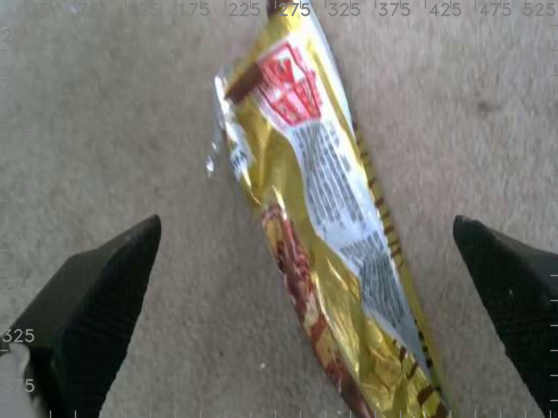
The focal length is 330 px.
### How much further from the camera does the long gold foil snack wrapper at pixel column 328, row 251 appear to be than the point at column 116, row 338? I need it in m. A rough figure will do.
Around 0.05 m.

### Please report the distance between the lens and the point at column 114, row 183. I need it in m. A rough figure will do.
Around 0.18 m.

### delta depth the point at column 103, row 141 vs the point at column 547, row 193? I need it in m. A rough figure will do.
Around 0.04 m.

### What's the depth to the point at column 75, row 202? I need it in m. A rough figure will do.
Around 0.19 m.

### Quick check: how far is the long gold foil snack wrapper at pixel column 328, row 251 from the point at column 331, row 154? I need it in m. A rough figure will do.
Around 0.03 m.

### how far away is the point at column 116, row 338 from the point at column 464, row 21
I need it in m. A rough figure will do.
Around 0.18 m.

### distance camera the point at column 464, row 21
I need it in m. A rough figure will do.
Around 0.17 m.

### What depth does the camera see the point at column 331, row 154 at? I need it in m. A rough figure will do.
Around 0.15 m.

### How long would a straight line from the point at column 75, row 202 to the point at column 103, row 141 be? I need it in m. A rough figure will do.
Around 0.03 m.

